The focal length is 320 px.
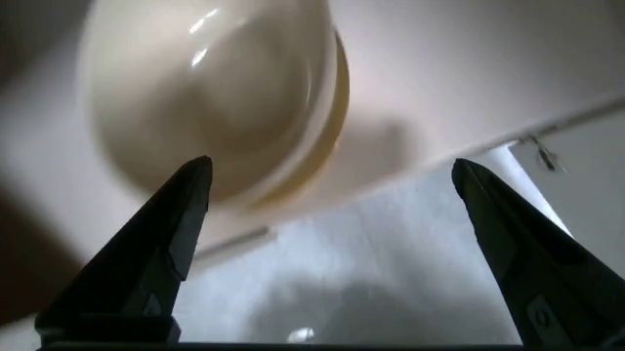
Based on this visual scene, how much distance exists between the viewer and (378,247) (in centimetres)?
57.1

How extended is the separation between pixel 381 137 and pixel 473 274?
0.442 meters

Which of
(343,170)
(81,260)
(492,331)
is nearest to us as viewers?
(343,170)

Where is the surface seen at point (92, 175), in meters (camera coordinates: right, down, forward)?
(-0.173, 0.000, 0.252)

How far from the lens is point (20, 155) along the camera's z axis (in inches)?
10.76

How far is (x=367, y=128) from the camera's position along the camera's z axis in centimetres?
18.2

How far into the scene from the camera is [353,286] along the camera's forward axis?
59.4 centimetres

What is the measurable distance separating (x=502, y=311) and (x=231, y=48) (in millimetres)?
550

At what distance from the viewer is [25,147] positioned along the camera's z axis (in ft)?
0.894

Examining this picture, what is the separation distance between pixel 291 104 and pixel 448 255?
0.446m

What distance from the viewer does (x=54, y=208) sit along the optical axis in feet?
0.865

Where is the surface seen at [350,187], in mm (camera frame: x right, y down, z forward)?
(22, 7, 187)

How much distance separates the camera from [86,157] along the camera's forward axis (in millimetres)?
254

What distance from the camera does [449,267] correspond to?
0.530 metres

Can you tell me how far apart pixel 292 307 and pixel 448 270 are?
306mm

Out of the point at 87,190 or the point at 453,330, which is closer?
the point at 87,190

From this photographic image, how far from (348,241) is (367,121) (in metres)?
0.439

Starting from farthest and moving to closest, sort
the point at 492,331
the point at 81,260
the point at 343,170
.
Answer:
the point at 492,331 → the point at 81,260 → the point at 343,170

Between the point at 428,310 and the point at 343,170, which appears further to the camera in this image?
the point at 428,310

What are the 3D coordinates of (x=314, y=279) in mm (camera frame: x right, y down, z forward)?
(7, 201, 620)

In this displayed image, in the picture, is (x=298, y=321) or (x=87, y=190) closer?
(x=87, y=190)

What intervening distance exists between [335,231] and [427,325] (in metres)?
0.223

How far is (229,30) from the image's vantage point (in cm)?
20.7
